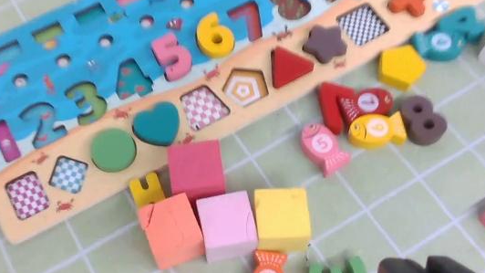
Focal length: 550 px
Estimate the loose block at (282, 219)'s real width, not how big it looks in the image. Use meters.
About 0.037 m.
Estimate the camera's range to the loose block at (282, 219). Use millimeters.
About 376 mm.
